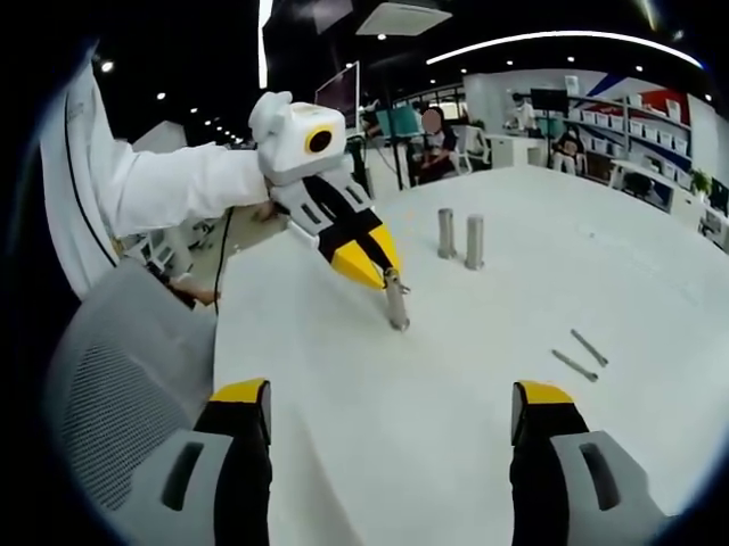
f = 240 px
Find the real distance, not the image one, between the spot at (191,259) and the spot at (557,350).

3891 millimetres

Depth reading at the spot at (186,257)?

2552 millimetres

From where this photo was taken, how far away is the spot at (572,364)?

146 millimetres

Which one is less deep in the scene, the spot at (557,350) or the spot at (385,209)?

The spot at (557,350)

